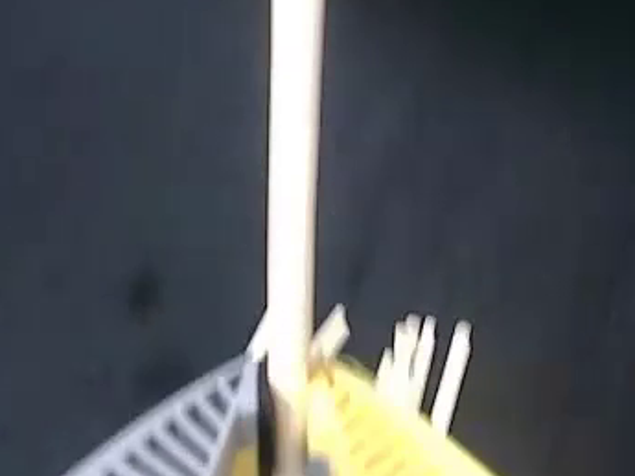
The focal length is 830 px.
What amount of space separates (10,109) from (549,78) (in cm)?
21.5

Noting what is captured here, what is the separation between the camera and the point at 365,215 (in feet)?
1.038

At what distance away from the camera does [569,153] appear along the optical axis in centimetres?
32.2

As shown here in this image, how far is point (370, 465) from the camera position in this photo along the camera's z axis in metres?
0.105

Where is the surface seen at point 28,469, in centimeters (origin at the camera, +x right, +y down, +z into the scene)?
(-10.0, 8.0, 29.1)

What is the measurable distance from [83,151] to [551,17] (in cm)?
19.5

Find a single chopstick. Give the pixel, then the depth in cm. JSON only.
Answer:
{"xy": [297, 81], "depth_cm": 11.7}

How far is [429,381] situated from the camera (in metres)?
0.297

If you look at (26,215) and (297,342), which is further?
(26,215)

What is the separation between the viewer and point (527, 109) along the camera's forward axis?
1.077 feet

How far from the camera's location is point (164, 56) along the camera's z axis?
341 mm

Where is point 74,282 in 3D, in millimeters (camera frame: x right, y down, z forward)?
(-90, 16, 312)

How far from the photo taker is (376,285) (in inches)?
12.11

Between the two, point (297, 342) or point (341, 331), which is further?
point (341, 331)

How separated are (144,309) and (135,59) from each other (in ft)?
0.344

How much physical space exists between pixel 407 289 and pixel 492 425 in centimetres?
5.6

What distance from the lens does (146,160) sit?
0.326 metres
